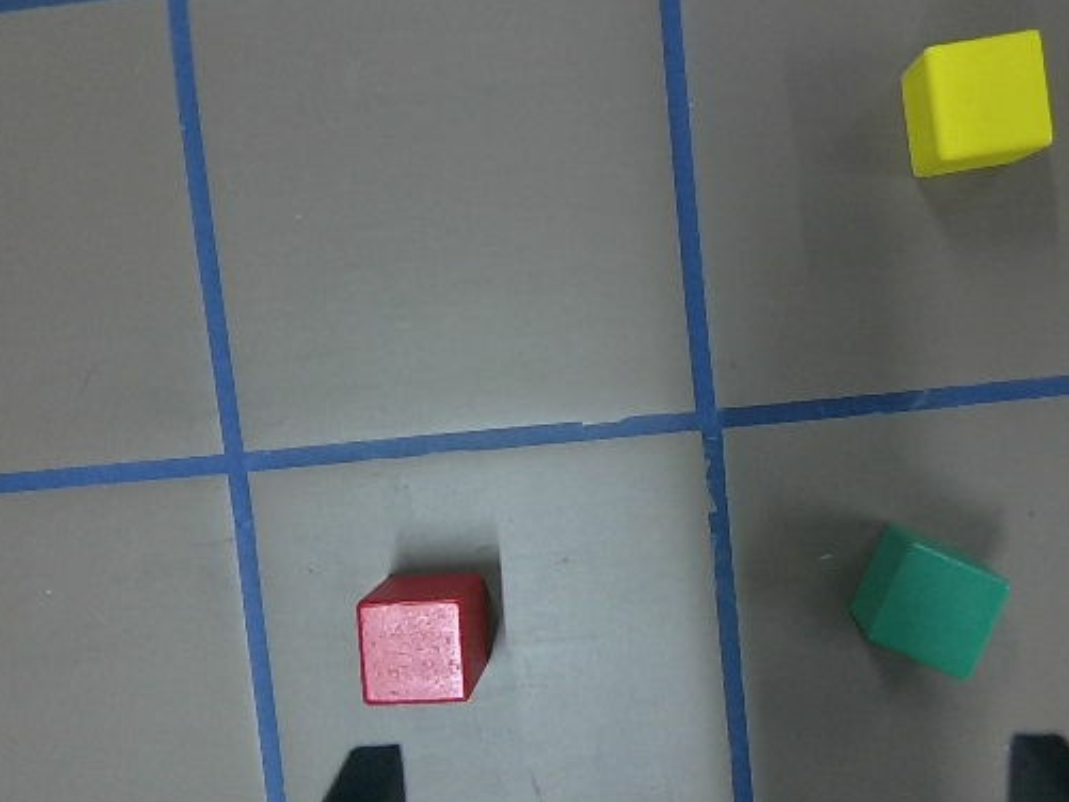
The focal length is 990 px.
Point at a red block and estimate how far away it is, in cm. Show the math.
Position in the image: (425, 626)
Edge pixels: (424, 574), (424, 700)
Size in the image = 700 - 574 = 126 px
True size: about 6.1 cm
Depth = focal length * true size / size in the image = 990 * 6.1 / 126 = 47.9 cm
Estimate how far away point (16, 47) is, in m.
0.485
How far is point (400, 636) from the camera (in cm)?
45.2
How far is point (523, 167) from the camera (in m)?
0.482
